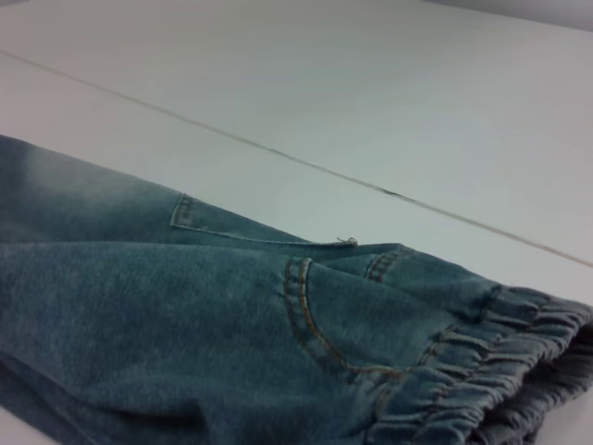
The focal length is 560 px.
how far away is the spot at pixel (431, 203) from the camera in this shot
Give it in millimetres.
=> around 385 mm
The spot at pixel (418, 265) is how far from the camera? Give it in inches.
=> around 11.5 in
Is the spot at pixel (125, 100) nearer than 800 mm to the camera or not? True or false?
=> true
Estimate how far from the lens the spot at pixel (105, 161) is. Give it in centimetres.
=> around 42.4 cm
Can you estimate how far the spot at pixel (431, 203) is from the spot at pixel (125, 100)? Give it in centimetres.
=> around 30.3 cm
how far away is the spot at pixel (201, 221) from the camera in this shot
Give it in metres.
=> around 0.333 m
